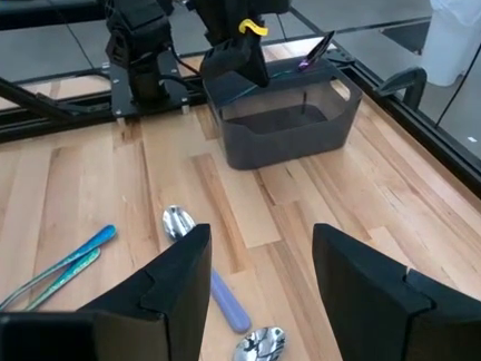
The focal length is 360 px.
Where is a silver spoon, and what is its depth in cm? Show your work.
Location: (259, 349)
Endpoints: (235, 349), (283, 349)
Size in pixels = 283 - 235 = 48 px
True size: about 4.1 cm
Distance = focal length * true size / size in pixels = 360 * 4.1 / 48 = 30.7 cm
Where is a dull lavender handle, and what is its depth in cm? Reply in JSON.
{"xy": [237, 318], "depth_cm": 33.8}
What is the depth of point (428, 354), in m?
0.057
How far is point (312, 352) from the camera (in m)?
0.318
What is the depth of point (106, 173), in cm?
50.4
